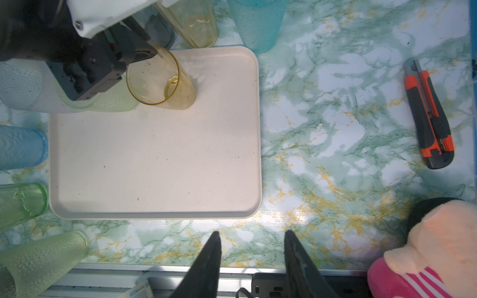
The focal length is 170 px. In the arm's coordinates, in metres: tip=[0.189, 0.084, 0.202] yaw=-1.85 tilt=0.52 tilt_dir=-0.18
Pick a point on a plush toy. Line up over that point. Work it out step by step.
Plush toy: pixel (425, 245)
Going straight down, the gripper lands at: (256, 181)
Offset right in the image: about 0.221 m
Offset up in the image: about -0.069 m
Image right, in the arm's axes = (cos(yaw), sin(yaw)) = (cos(-1.85), sin(-1.85)) = (-0.276, -0.961)
Image up, in the arm's axes = (-sin(yaw), cos(yaw)) = (0.961, -0.276)
Move = offset right * image right + offset up * image up = 0.221 * (-0.276, -0.961) + (-0.069) * (0.961, -0.276) = (-0.127, -0.193) m
Target = tip + move = (0.189, 0.084) + (-0.127, -0.193) = (0.062, -0.109) m
Distance to move = sqrt((-0.127)^2 + (-0.193)^2) = 0.231 m
Lined up already (within 0.02 m)? 0.231 >= 0.02, so no
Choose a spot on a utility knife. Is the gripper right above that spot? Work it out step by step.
Utility knife: pixel (428, 116)
Going straight down, the gripper lands at: (256, 181)
Offset right in the image: about 0.267 m
Offset up in the image: about 0.098 m
Image right, in the arm's axes = (cos(yaw), sin(yaw)) = (cos(-1.85), sin(-1.85)) = (-0.276, -0.961)
Image up, in the arm's axes = (-sin(yaw), cos(yaw)) = (0.961, -0.276)
Move = offset right * image right + offset up * image up = 0.267 * (-0.276, -0.961) + 0.098 * (0.961, -0.276) = (0.020, -0.284) m
Target = tip + move = (0.189, 0.084) + (0.020, -0.284) = (0.209, -0.200) m
Distance to move = sqrt(0.020^2 + (-0.284)^2) = 0.285 m
Lined up (within 0.02 m)? 0.285 >= 0.02, so no
